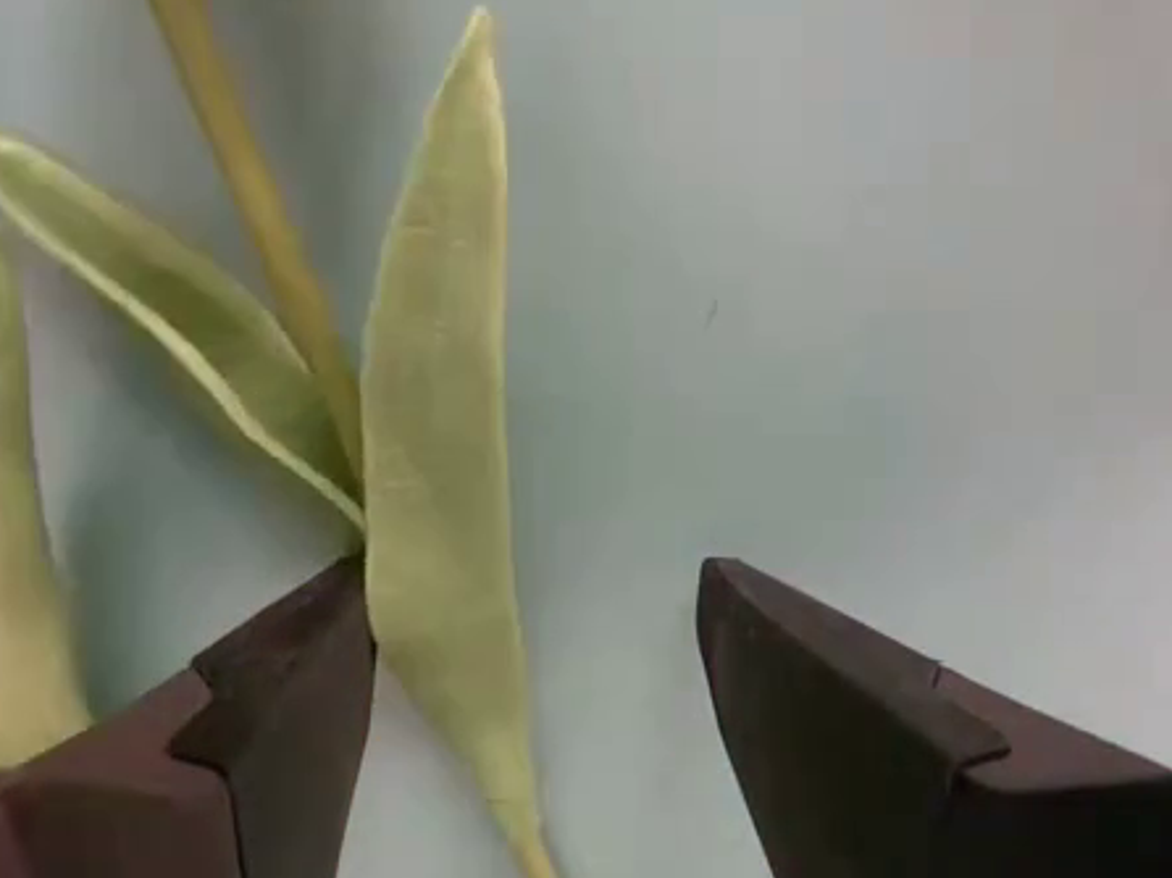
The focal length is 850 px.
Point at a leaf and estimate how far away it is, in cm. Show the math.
Pixel: (442, 424)
Edges: (364, 477), (508, 465)
Apparent size = sqrt((508 - 364)**2 + (477 - 465)**2) = 144 px
Real size ~ 1.7 cm
Distance from the camera = focal length * real size / apparent size = 850 * 1.7 / 144 = 10.0 cm
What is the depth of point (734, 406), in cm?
11.0
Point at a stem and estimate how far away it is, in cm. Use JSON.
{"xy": [250, 187], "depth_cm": 9.2}
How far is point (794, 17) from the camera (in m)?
0.09
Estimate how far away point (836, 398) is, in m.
0.11
